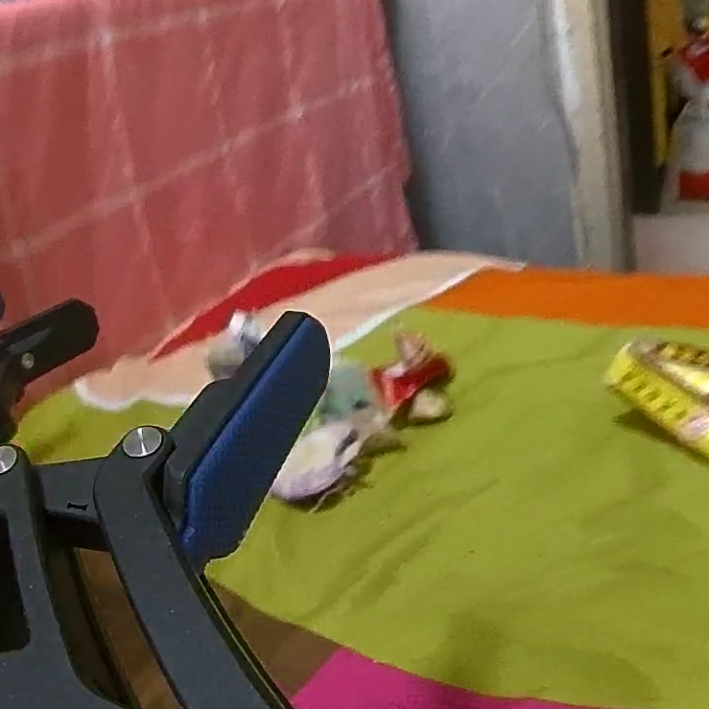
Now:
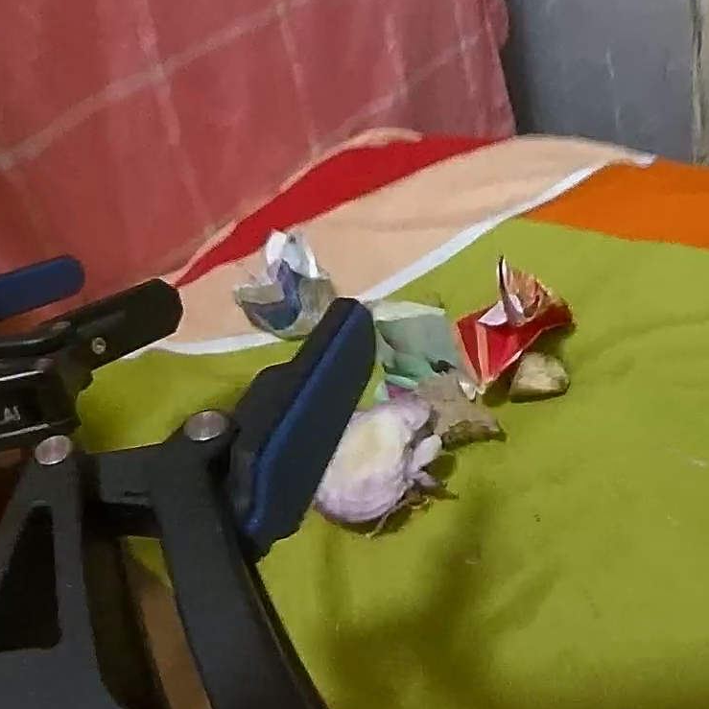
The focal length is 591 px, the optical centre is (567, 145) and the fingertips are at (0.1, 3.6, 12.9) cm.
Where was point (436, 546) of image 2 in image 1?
[359, 516]
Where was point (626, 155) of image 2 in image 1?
[498, 262]
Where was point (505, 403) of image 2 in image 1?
[404, 427]
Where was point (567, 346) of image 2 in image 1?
[449, 388]
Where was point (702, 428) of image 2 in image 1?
[548, 431]
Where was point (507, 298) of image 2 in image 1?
[404, 355]
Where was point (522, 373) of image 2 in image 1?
[417, 404]
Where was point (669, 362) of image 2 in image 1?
[524, 391]
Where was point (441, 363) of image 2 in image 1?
[360, 402]
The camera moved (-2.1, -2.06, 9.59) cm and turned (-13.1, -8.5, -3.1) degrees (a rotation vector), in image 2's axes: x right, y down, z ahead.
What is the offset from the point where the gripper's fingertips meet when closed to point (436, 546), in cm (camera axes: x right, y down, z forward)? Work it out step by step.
In image 1: (359, 516)
Lens distortion: noticeable, but triangulation still works here
Without the rotation = (359, 516) rotated by (13.1, 8.5, 3.1) degrees = (456, 331)
Shift in y = 331 − 546 = -215 px
Pixels from centre = 331 − 145 = 186 px
Depth = (focal length × move down − pixels from centre × move ahead) / shift = (591 × (-2.06) − 186 × 9.59) / (-215) = (-1217.46 − 1783.74) / (-215) = -3001.2 / (-215) = 14.0 cm
Right of the camera ≈ -3.8 cm
Down from the camera ≈ 11.7 cm
From the fingertips = (right, down, depth) − fingertips = (-3.8, 11.7, 14.0) − (0.1, 3.6, 12.9) = (-3.9, 8.1, 1.1) cm
Between the fingers? no
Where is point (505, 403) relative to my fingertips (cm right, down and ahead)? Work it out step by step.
In image 1: (404, 427)
Lens distortion: too large to triangulate
Depth by eye ≈ 19.5 cm
Right of the camera ≈ -2.2 cm
Down from the camera ≈ 9.2 cm
From the fingertips = (right, down, depth) − fingertips = (-2.2, 9.2, 19.5) − (0.1, 3.6, 12.9) = (-2.3, 5.6, 6.6) cm
Between the fingers? no
